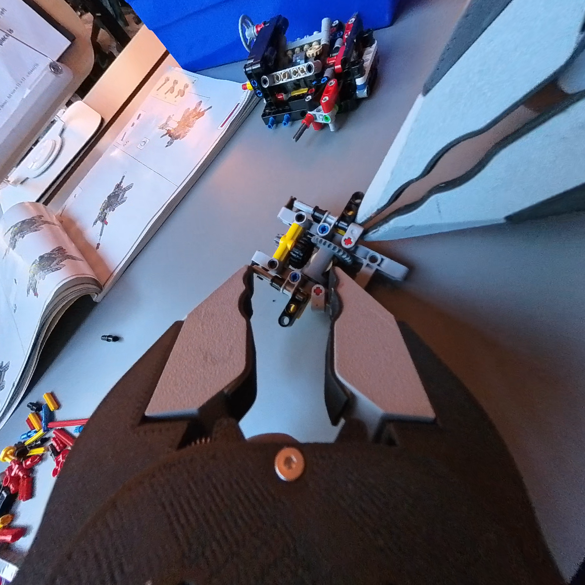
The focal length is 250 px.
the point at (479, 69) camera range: 82 millimetres
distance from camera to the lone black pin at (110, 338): 215 millimetres
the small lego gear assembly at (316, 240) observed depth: 144 millimetres
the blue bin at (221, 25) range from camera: 257 millimetres
